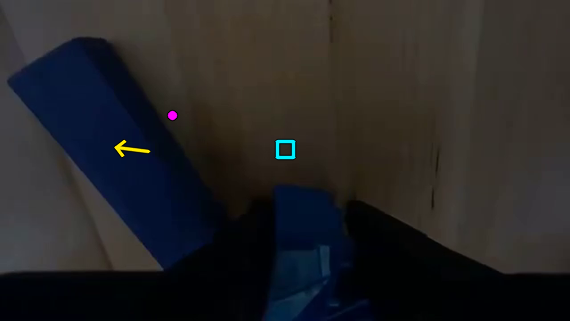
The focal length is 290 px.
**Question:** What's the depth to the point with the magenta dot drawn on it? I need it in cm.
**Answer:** 9.1 centimetres

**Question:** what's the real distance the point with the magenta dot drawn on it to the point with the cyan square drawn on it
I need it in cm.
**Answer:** 3.7 centimetres

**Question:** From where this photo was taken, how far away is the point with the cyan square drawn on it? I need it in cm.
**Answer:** 9.6 centimetres

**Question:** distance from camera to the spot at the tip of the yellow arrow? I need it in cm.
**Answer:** 7.9 centimetres

